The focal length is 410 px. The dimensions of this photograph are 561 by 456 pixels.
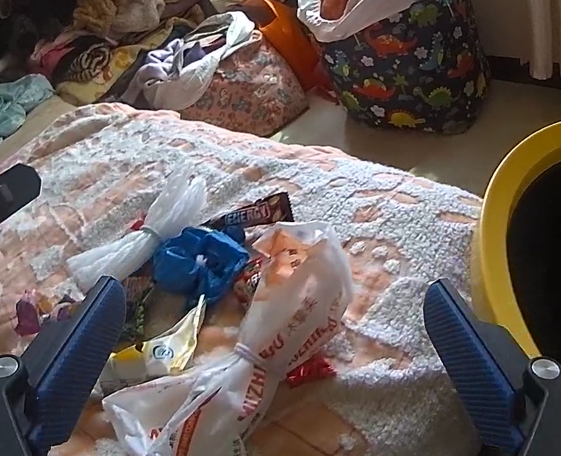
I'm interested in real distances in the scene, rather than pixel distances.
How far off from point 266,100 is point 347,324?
4.152 ft

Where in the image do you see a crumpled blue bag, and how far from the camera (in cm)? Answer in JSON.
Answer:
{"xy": [197, 257], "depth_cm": 29.3}

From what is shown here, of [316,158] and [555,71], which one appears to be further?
[555,71]

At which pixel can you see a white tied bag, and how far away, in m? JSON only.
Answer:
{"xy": [138, 244], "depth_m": 0.290}

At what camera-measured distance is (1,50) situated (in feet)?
4.184

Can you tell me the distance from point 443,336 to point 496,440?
0.037 m

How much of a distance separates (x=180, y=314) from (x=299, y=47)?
4.873 feet

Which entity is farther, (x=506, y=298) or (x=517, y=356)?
(x=506, y=298)

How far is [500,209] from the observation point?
20.6 centimetres

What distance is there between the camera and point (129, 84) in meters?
1.496

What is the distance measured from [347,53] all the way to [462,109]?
1.244 feet

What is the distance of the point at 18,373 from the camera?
0.229ft

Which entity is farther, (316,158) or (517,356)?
(316,158)

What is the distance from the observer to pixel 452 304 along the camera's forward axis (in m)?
0.101

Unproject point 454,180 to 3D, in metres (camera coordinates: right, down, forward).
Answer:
(0.463, -0.116, 1.003)

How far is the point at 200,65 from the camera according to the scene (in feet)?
4.093

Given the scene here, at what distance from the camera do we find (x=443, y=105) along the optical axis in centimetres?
105.8

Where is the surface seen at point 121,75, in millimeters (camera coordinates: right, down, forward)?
(-676, -627, 1529)

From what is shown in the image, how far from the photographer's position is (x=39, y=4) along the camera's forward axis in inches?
49.98

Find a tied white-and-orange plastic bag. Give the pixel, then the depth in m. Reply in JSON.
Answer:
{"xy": [250, 356], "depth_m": 0.196}
